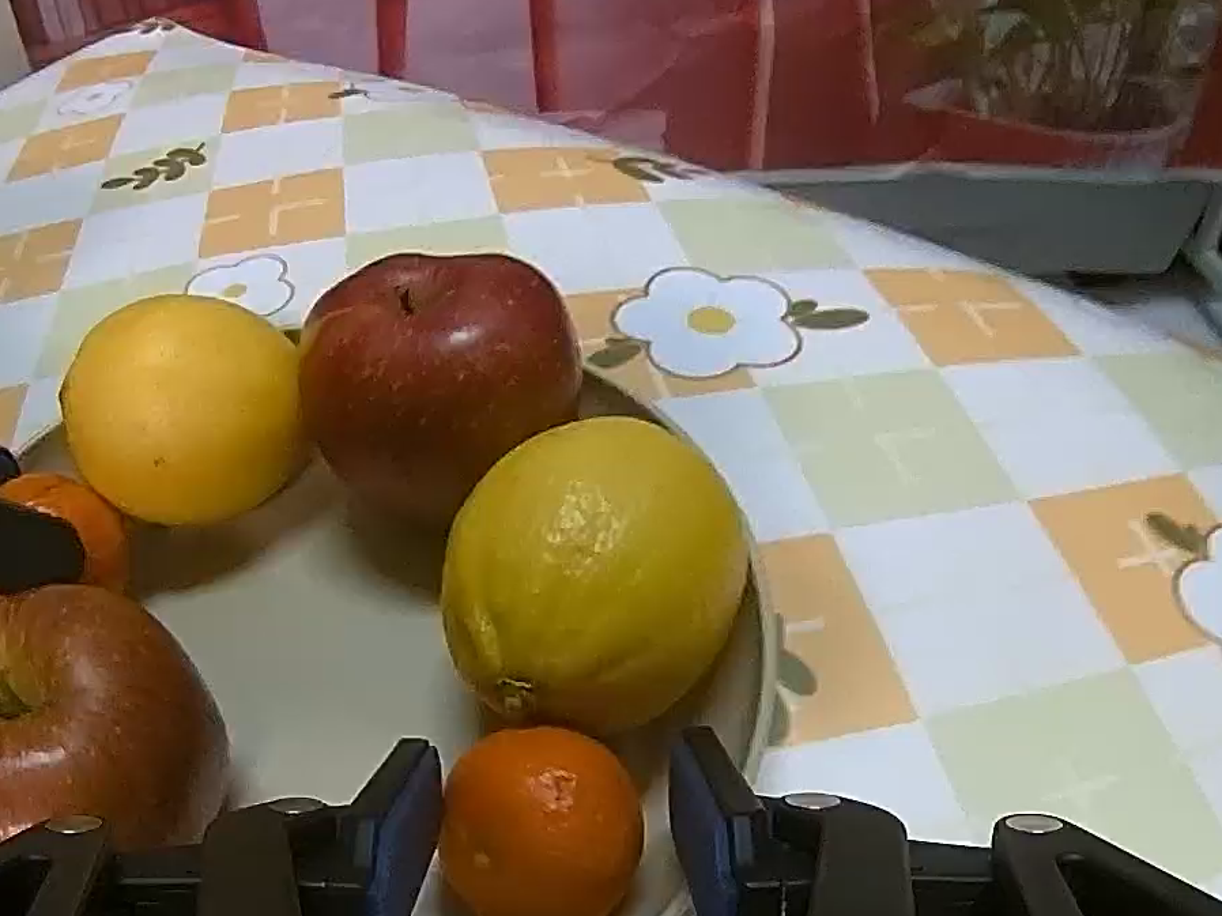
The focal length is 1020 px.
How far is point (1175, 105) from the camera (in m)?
0.85
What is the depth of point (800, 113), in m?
0.86
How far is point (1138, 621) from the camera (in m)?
0.21
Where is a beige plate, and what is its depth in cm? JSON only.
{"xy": [306, 617], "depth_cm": 22.5}
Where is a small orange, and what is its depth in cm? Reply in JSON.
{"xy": [540, 839], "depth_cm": 15.4}
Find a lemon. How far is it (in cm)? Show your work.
Location: (593, 575)
Edges: (573, 724), (616, 418)
Span in pixels = √((616 − 573)² + (724 − 418)²) = 309 px
Real span ≈ 5.5 cm
Depth = focal length × real span ÷ span in pixels = 1020 × 5.5 ÷ 309 = 18.2 cm
